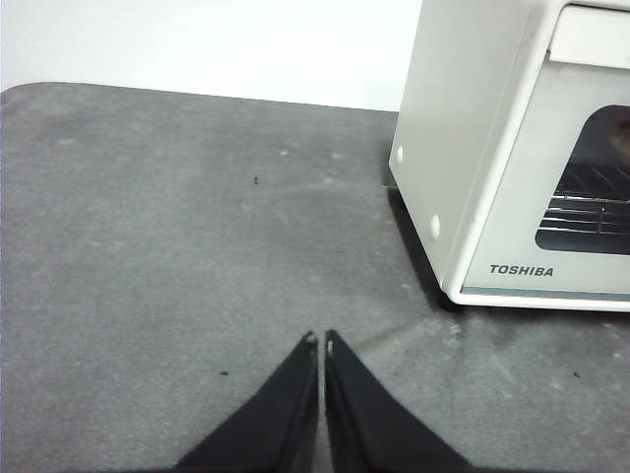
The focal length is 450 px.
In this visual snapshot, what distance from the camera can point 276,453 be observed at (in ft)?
0.224

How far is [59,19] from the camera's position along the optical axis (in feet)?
1.967

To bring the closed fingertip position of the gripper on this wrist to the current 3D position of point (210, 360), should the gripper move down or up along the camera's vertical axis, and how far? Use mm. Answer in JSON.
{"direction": "down", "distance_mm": 42}

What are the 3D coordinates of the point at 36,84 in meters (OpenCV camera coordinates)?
(-0.400, -0.214, 0.628)

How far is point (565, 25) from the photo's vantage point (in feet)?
0.639

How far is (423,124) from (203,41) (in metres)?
0.416

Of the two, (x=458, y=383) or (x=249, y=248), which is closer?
(x=458, y=383)

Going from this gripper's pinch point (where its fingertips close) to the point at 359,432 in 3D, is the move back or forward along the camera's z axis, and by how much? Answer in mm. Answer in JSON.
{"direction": "back", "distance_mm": 50}

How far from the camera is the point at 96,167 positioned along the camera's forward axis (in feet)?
1.448

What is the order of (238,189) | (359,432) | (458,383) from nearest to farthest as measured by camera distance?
(359,432), (458,383), (238,189)

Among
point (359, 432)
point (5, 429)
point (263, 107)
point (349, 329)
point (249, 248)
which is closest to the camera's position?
point (359, 432)

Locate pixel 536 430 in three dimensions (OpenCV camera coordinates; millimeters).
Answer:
(117, 105, 244)

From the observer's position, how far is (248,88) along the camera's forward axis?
0.666 m

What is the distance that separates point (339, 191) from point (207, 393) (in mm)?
264

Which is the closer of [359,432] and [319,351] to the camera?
[359,432]

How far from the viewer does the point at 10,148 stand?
1.500ft

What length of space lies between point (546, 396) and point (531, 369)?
2.0 cm

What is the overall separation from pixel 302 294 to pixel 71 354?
14.4 centimetres

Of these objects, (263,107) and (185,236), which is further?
(263,107)

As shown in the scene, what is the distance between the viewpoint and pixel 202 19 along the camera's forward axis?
2.008 ft

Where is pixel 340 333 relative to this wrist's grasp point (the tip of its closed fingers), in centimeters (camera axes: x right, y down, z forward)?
(1.0, 3.3, 16.5)

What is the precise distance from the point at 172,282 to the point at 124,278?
3.2 cm

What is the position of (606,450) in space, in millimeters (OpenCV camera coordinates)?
(151, 114, 237)

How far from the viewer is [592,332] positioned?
317 mm

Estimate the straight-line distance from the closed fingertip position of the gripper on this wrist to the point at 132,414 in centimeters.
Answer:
15.2

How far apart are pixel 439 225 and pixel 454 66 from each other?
10.2 cm

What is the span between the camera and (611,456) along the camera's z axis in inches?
9.25
